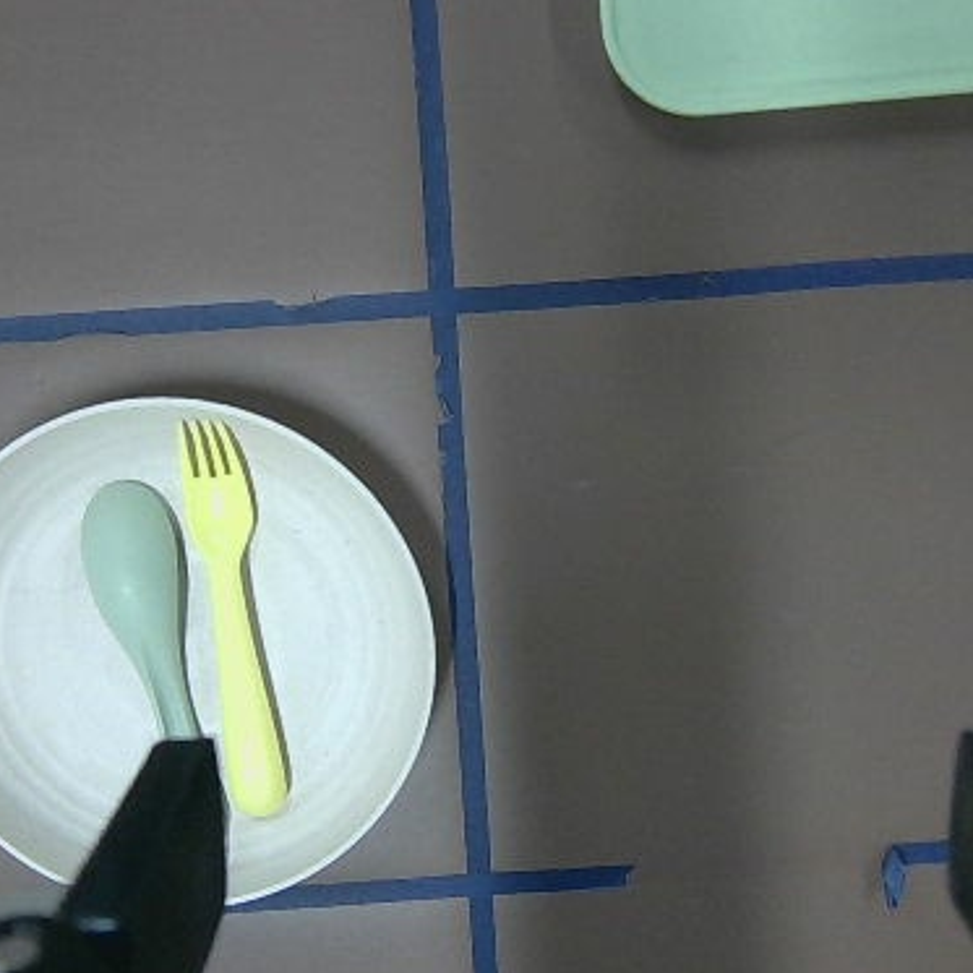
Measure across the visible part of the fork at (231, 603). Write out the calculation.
True span: about 15.8 cm
Opposite edges: (209, 421), (258, 814)
Apparent span = sqrt((258 - 209)^2 + (814 - 421)^2) = 396 px
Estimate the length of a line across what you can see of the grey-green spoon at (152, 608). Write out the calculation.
True span: about 3.0 cm
Opposite edges: (104, 614), (182, 606)
Apparent span = sqrt((182 - 104)^2 + (614 - 606)^2) = 78 px
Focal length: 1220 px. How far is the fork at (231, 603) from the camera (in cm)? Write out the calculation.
Distance = focal length * true span / apparent span = 1220 * 15.8 / 396 = 48.7 cm
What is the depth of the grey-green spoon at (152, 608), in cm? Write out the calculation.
Distance = focal length * true span / apparent span = 1220 * 3.0 / 78 = 46.9 cm
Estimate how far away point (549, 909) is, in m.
0.509
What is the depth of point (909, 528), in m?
0.484
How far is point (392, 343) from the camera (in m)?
0.471
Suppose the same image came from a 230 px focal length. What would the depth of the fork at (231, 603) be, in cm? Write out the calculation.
Distance = focal length * true span / apparent span = 230 * 15.8 / 396 = 9.2 cm
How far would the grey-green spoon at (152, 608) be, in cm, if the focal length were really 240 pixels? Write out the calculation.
Distance = focal length * true span / apparent span = 240 * 3.0 / 78 = 9.2 cm
